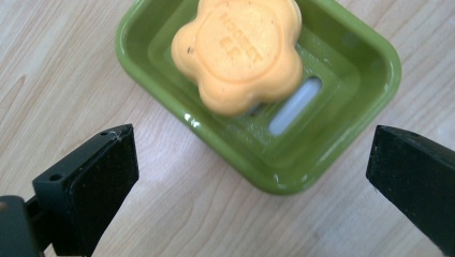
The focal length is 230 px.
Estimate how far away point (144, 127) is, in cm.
15.6
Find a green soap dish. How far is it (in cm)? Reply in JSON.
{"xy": [350, 57], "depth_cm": 12.2}
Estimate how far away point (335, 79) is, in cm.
12.9
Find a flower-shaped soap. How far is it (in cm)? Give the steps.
Position in the image: (236, 56)
Endpoints: (173, 57), (299, 57)
Apparent size = 299 − 173 = 126 px
Actual size ≈ 5.9 cm
Distance from the camera = focal length × actual size ÷ apparent size = 230 × 5.9 ÷ 126 = 10.8 cm
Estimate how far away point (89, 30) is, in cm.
15.9
